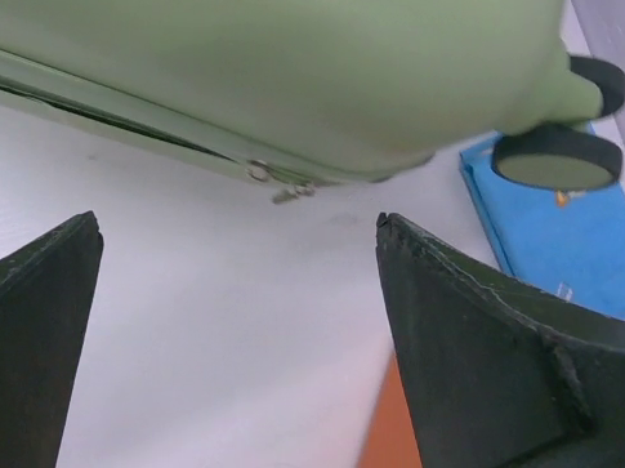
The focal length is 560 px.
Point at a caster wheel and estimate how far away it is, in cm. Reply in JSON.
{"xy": [557, 159], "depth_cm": 24.1}
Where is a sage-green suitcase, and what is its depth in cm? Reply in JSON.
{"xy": [280, 8], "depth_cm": 17.9}
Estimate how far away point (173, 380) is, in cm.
35.7
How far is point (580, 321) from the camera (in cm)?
7.7
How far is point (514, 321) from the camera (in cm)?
7.7
